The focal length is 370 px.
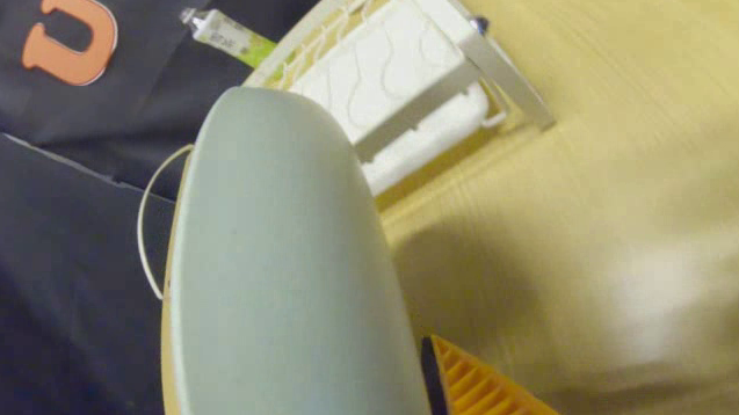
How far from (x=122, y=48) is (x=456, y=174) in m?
0.88

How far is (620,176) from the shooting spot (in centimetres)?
14.8

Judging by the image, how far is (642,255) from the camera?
127mm

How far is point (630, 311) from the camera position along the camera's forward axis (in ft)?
0.40

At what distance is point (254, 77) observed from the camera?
1.315ft

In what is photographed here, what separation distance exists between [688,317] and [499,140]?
156 mm

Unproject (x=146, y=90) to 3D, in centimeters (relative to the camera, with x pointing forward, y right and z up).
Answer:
(79.0, -57.9, 33.4)

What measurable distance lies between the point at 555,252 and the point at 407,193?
0.12m

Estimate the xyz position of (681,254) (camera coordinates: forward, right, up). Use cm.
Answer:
(11.3, 12.8, -2.4)

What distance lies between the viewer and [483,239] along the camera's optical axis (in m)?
0.19

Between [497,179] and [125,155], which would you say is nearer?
[497,179]

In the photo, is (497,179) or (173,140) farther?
(173,140)

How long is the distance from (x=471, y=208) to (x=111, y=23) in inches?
35.58

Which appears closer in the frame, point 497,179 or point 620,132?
point 620,132

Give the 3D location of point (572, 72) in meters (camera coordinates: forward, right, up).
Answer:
(0.187, 0.121, 0.093)

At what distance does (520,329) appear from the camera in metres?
0.16

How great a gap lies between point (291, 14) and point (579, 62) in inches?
26.88

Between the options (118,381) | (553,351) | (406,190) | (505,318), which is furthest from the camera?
(118,381)

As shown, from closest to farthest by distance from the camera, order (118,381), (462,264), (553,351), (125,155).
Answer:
1. (553,351)
2. (462,264)
3. (118,381)
4. (125,155)

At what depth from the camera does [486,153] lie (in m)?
0.22

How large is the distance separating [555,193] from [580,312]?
7.1cm

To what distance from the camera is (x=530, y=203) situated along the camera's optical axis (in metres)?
0.18

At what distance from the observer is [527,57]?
0.22m
